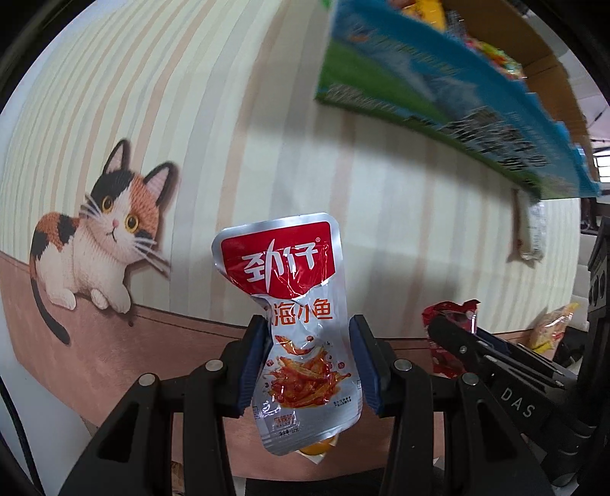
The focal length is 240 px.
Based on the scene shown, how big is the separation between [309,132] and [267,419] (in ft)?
0.646

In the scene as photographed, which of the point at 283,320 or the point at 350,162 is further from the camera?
the point at 350,162

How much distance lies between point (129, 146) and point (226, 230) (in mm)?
163

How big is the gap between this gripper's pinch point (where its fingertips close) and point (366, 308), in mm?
80

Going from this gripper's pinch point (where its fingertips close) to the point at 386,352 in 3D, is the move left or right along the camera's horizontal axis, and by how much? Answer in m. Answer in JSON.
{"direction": "right", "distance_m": 0.032}

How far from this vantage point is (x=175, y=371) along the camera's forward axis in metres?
0.182

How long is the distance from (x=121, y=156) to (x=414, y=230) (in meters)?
0.280

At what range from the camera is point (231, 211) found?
6.76 inches

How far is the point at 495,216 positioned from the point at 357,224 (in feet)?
0.566

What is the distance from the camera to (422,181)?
0.183 meters

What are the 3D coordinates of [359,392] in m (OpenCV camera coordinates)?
(0.029, 0.073, 0.112)

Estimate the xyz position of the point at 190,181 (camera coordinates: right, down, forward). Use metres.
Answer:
(-0.094, -0.062, 0.165)

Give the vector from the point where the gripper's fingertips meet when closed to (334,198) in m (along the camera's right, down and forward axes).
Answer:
(0.022, -0.081, 0.048)

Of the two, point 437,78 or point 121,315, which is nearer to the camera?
point 437,78

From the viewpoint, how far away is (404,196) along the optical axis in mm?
183

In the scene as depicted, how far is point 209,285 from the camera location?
0.177 m

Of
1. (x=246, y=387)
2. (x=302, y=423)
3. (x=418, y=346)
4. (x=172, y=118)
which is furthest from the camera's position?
(x=418, y=346)

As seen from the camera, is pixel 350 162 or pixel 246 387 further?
pixel 350 162

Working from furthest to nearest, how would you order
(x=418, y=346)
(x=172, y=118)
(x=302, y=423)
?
(x=418, y=346), (x=172, y=118), (x=302, y=423)

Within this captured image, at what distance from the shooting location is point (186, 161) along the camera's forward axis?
6.39 inches

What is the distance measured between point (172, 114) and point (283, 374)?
0.219 meters

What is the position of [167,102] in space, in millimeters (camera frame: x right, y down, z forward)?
(-128, -144, 151)

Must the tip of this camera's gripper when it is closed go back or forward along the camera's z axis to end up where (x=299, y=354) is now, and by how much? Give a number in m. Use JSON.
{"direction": "back", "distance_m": 0.023}

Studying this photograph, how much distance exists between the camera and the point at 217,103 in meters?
0.158

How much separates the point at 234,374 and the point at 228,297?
11.3 cm

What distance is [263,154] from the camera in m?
0.168

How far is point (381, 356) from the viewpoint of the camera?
0.264 ft
